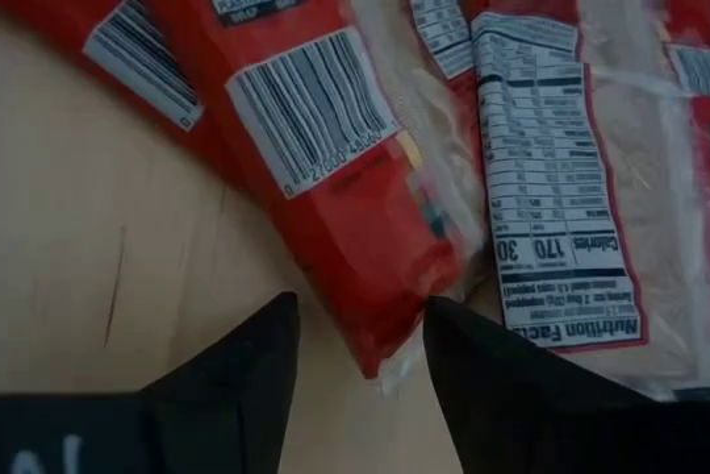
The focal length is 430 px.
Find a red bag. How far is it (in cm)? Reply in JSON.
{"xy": [103, 32], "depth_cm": 8.8}
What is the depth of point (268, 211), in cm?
9.2
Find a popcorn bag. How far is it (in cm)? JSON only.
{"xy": [351, 144], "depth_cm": 9.1}
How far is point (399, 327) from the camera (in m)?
0.093
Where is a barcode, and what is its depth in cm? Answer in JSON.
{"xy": [313, 109], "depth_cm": 8.8}
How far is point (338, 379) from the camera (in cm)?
10.4
